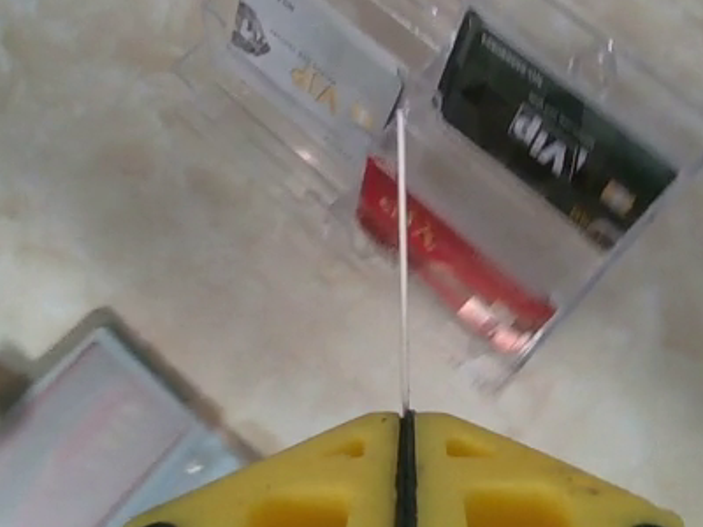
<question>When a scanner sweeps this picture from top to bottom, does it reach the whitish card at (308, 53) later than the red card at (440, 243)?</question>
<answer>No</answer>
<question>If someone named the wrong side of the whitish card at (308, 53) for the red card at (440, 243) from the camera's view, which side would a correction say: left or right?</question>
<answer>Right</answer>
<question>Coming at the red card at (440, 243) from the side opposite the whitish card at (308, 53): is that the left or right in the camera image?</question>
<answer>Right</answer>
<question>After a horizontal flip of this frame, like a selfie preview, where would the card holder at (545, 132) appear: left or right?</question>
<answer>Left</answer>
